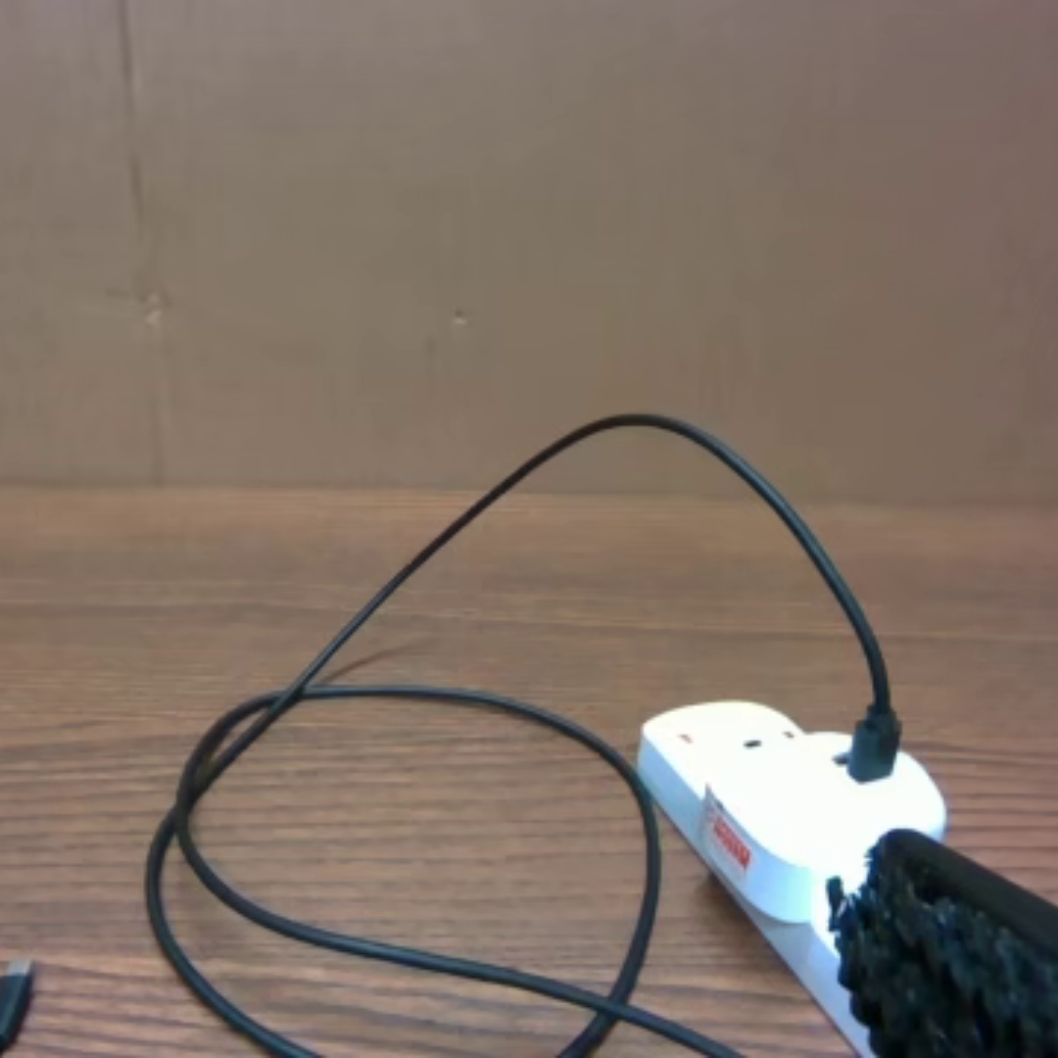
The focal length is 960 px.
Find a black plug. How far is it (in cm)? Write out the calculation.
Position in the image: (877, 733)
Endpoints: (866, 779), (884, 708)
Size in pixels = sqrt((884 - 866)**2 + (779 - 708)**2) = 73 px
Real size ~ 2.3 cm
Distance from the camera = focal length * real size / size in pixels = 960 * 2.3 / 73 = 30.2 cm
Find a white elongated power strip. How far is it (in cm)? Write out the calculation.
Position in the image: (780, 821)
Endpoints: (738, 904), (914, 762)
Size in pixels = sqrt((914 - 738)**2 + (904 - 762)**2) = 226 px
Real size ~ 7.1 cm
Distance from the camera = focal length * real size / size in pixels = 960 * 7.1 / 226 = 30.2 cm
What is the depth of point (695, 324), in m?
0.586
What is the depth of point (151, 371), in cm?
61.1
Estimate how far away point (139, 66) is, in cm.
53.6
